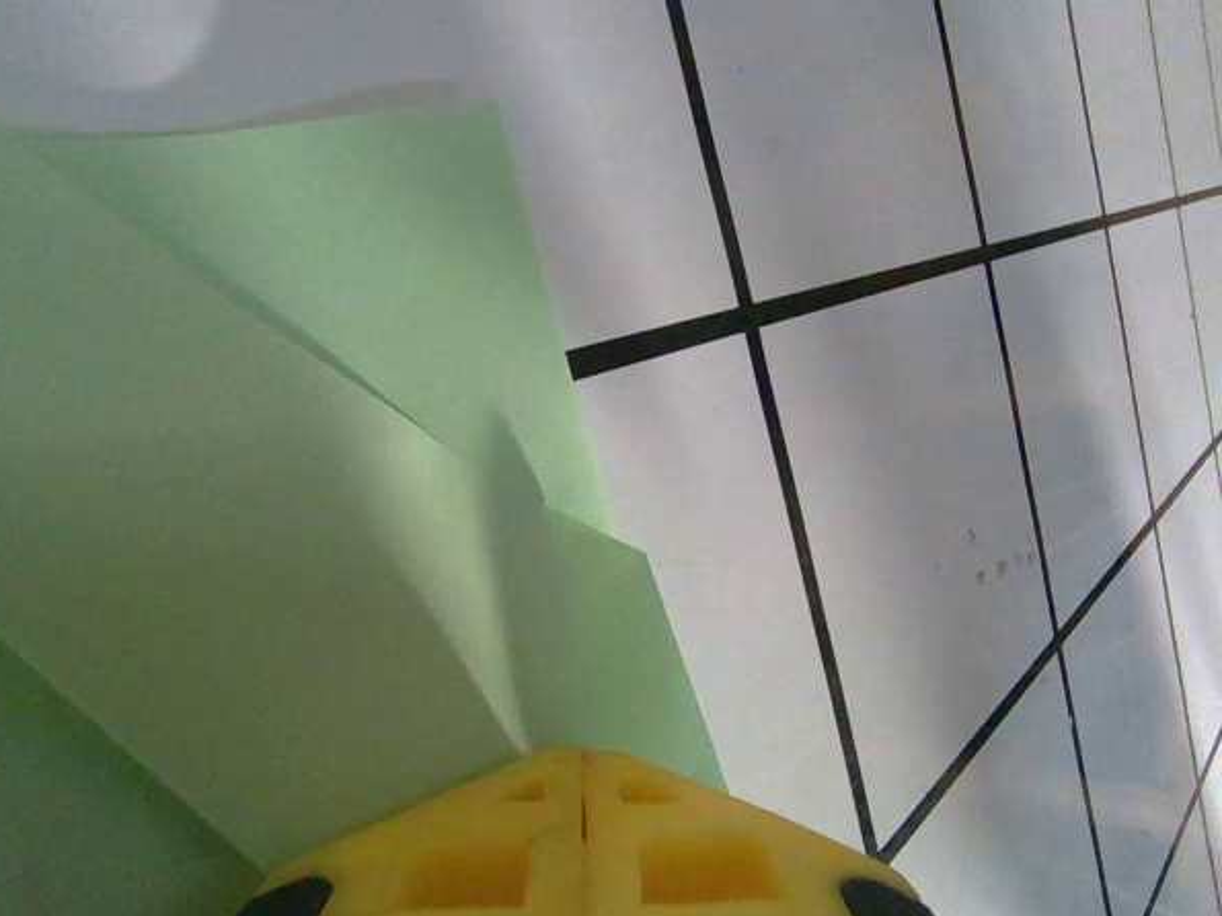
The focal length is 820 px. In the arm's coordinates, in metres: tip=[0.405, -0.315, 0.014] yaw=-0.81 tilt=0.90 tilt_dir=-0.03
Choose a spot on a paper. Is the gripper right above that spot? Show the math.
Paper: pixel (276, 473)
Spot straight below the gripper: (543, 785)
Offset right in the image ≈ -0.036 m
Offset up in the image ≈ 0.034 m
Image right, in the arm's axes = (cos(yaw), sin(yaw)) = (cos(-0.81), sin(-0.81)) = (0.689, -0.724)
Image up, in the arm's axes = (-sin(yaw), cos(yaw)) = (0.724, 0.689)
Move = offset right × image right + offset up × image up = -0.036 × (0.689, -0.724) + 0.034 × (0.724, 0.689) = (0.000, 0.049) m
Target = tip + move = (0.405, -0.315) + (0.000, 0.049) = (0.405, -0.266) m
Distance to move = √(0.000² + 0.049²) = 0.049 m
Lined up (within 0.02 m)? 0.049 ≥ 0.02, so no
